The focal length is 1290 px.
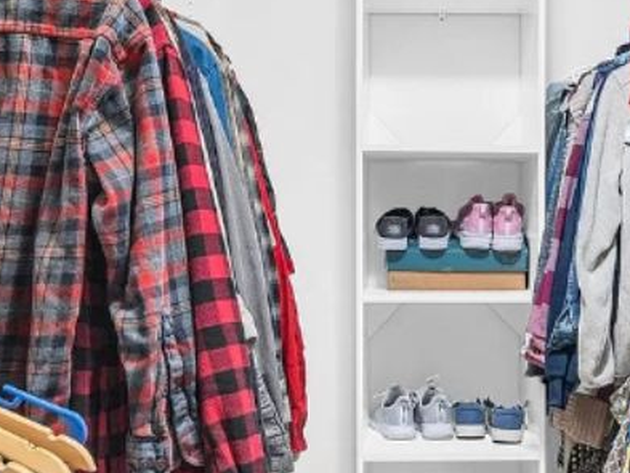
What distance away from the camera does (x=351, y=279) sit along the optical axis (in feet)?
10.9

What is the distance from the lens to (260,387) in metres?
1.73

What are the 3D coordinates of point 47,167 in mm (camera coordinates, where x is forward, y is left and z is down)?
(1689, 339, -85)

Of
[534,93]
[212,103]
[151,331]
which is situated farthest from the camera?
[534,93]

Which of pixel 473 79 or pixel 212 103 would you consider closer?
pixel 212 103

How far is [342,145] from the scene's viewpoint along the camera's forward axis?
131 inches

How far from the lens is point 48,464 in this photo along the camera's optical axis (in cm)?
126

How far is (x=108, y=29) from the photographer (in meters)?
1.68

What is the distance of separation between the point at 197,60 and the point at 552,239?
3.47 ft

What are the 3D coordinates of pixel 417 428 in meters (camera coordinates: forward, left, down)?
(3.10, -0.25, 0.47)

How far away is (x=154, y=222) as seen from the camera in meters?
1.64

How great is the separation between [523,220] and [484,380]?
49cm

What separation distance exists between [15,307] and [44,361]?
3.7 inches

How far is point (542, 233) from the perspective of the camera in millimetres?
2937

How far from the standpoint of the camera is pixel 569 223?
8.93 feet

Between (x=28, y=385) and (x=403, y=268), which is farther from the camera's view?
(x=403, y=268)

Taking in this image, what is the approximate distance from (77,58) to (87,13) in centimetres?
6

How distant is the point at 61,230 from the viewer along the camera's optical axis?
1.65m

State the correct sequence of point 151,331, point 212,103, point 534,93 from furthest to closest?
point 534,93, point 212,103, point 151,331

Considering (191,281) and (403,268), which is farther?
(403,268)

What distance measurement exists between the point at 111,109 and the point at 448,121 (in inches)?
70.1

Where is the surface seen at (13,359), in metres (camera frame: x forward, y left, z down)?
(1.70, 0.39, 0.16)

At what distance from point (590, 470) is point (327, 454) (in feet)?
2.70
